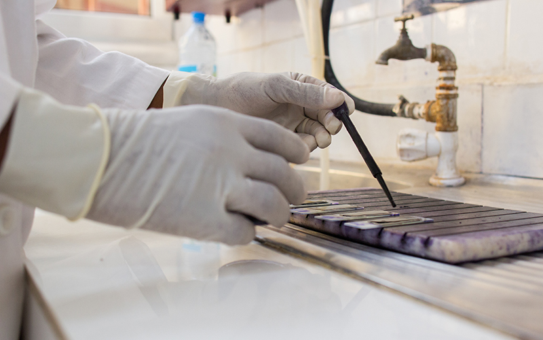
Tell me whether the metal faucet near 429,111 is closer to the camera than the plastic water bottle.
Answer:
Yes.
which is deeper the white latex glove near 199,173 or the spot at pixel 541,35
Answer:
The spot at pixel 541,35.
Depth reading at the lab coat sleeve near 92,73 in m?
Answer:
About 0.651 metres.
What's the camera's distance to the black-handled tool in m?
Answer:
About 0.582 metres.
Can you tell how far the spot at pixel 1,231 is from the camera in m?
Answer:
About 0.477 metres.
